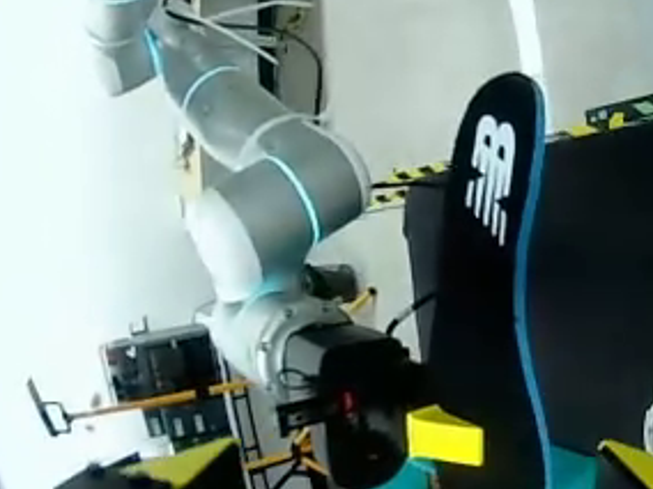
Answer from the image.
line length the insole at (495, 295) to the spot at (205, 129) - 38.1 cm.
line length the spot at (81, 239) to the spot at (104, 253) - 18.4 cm.
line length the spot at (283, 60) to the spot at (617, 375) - 323.2 cm.
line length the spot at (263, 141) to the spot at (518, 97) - 28.5 cm.
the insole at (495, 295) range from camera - 19.7 cm.
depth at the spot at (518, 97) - 19.3 cm.
